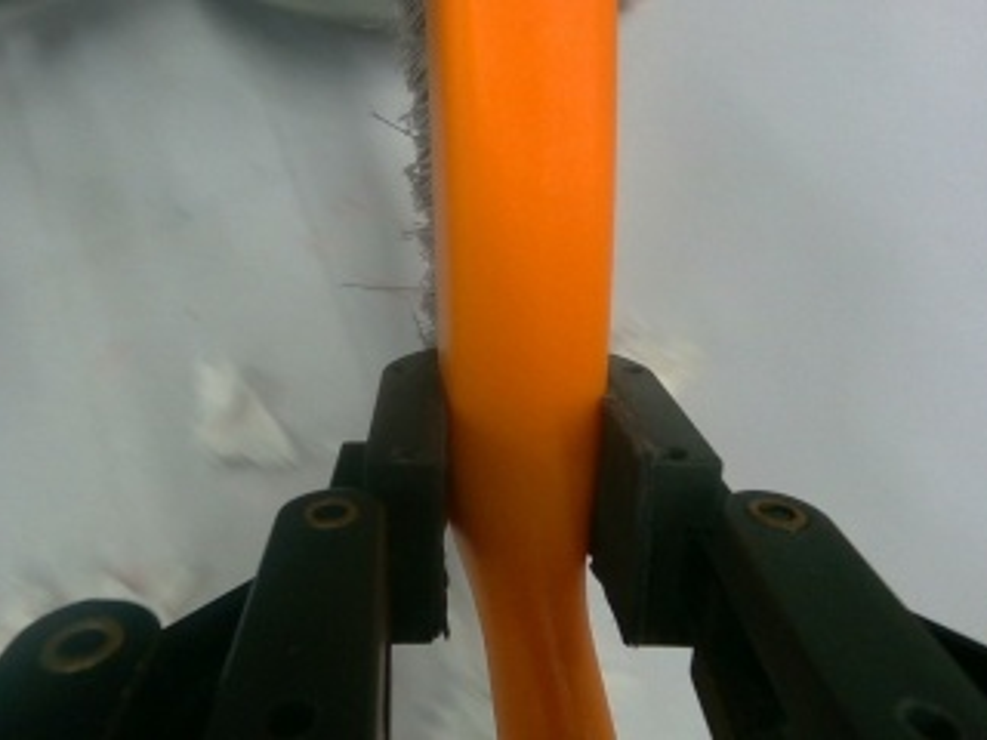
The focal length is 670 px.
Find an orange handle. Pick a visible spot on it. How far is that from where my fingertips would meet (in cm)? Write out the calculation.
Where the fingertips would meet: at (505, 408), depth ~ 11.2 cm
Orange handle: at (522, 53), depth ~ 7.8 cm
Forward = object depth - fingertip depth = 7.8 - 11.2 = -3.4 cm
Right of the fingertips ~ -0.1 cm
Down from the fingertips ~ -4.3 cm
Distance = sqrt(forward**2 + right**2 + down**2) = sqrt((-3.4)**2 + (-0.1)**2 + (-4.3)**2) = 5.5 cm
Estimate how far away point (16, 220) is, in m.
0.247
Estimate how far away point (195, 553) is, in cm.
21.4
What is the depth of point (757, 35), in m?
0.239
